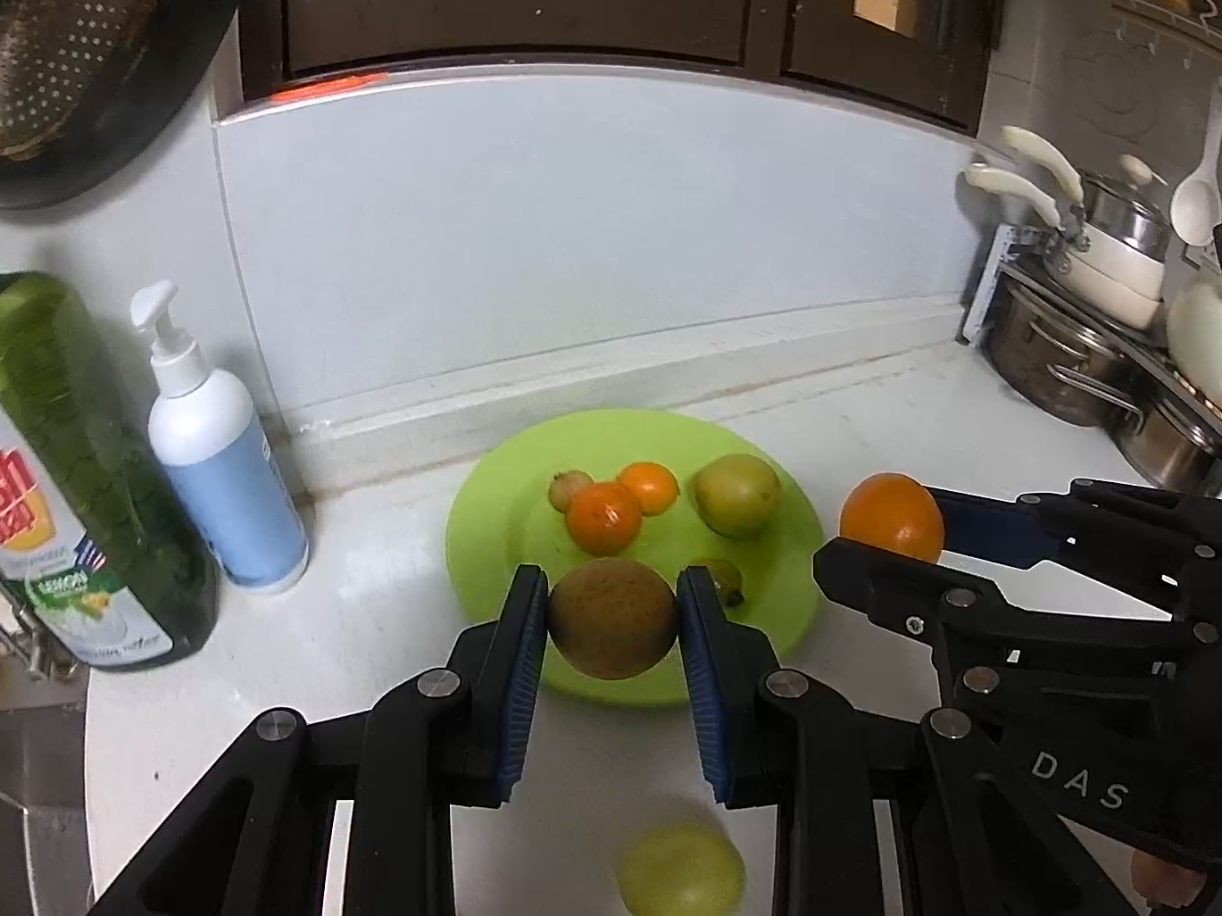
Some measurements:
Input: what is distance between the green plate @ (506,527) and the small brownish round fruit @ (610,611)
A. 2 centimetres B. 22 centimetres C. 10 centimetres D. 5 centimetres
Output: B.
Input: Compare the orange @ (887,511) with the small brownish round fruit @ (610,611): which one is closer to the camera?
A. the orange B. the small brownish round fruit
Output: B.
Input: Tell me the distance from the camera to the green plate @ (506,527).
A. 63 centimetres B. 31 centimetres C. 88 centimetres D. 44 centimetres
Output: B.
